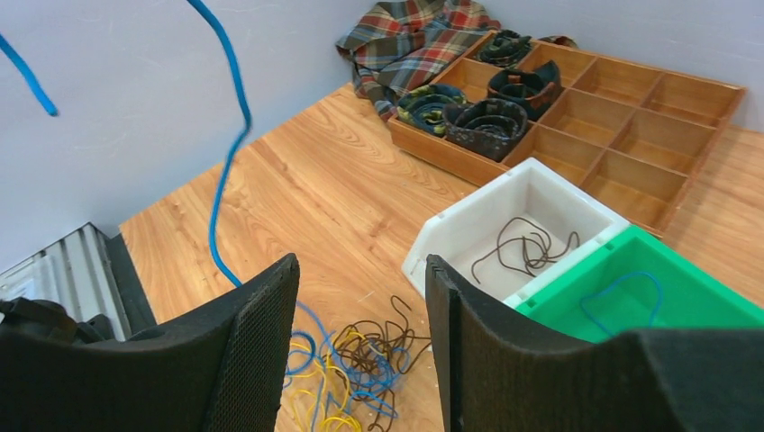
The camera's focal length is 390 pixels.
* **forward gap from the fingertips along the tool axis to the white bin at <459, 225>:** 17.3 cm
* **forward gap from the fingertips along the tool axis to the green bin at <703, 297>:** 6.5 cm
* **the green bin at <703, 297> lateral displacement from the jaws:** Right by 26.3 cm
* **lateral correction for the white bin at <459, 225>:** Right
